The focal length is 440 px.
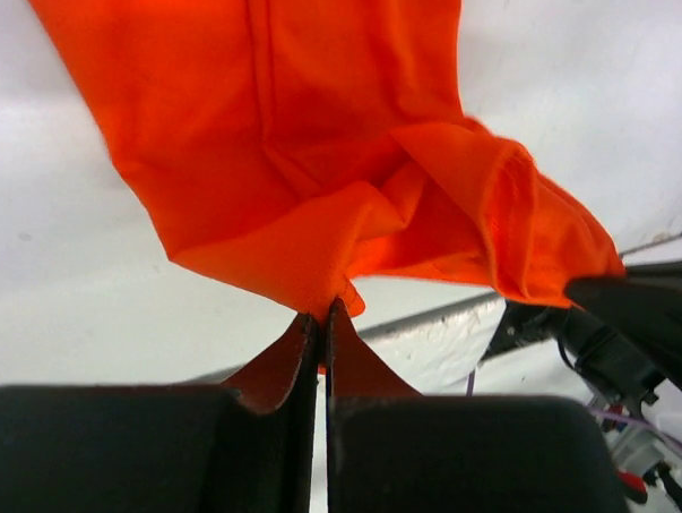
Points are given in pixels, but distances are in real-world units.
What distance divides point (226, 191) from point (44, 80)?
0.096 metres

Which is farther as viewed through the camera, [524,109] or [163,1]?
[524,109]

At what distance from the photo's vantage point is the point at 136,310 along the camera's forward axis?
28.0 cm

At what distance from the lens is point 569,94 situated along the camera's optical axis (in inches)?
13.47

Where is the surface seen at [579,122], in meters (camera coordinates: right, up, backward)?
(0.203, 0.114, -0.369)

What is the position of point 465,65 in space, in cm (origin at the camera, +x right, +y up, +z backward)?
(8.0, 12.4, -28.2)

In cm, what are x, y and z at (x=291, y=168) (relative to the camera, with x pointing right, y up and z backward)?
(-2.8, 5.1, -25.4)

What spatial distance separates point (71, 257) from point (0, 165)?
0.191 feet

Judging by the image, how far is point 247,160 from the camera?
0.813ft

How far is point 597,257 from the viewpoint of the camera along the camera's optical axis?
0.624 ft

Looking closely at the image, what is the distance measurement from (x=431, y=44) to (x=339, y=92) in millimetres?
62

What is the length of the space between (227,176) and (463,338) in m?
0.333

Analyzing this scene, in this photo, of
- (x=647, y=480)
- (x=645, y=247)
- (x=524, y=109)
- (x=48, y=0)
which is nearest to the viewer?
(x=48, y=0)

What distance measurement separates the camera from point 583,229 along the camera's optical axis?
7.34 inches

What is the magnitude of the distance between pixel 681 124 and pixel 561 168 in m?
0.168

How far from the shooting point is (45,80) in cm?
18.9

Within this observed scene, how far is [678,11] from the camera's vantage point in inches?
13.51

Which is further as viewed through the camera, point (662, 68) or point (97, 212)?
point (662, 68)

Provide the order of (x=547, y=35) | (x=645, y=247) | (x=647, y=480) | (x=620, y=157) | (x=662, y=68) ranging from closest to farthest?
1. (x=547, y=35)
2. (x=662, y=68)
3. (x=620, y=157)
4. (x=645, y=247)
5. (x=647, y=480)

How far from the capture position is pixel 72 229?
0.760 ft

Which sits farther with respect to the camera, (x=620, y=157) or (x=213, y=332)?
(x=620, y=157)

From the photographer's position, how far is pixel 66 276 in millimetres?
245

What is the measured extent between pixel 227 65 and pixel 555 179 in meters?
0.314
